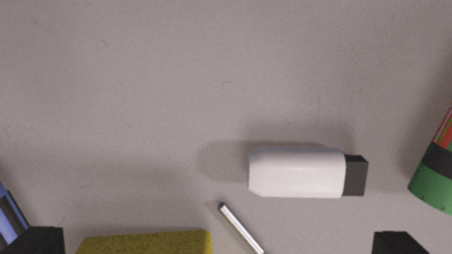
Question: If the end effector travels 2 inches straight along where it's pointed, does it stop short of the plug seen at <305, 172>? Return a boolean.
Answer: false

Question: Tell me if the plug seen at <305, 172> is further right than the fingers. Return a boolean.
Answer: true

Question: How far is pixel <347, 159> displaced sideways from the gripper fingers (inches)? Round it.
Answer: The arm's lateral step to align the jaws with pixel <347, 159> is 2 inches to the right.

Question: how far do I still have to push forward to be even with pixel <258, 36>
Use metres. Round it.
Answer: Pixel <258, 36> lies ahead of the gripper tips, along the gripper axis, by 0.05 metres.

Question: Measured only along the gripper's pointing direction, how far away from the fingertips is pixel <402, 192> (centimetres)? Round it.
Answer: The approach depth from the fingertips to pixel <402, 192> is about 5 centimetres.

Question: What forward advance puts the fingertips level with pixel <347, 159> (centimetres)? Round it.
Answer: Moving straight along its axis, the tool tip reaches the level of pixel <347, 159> after 4 centimetres.

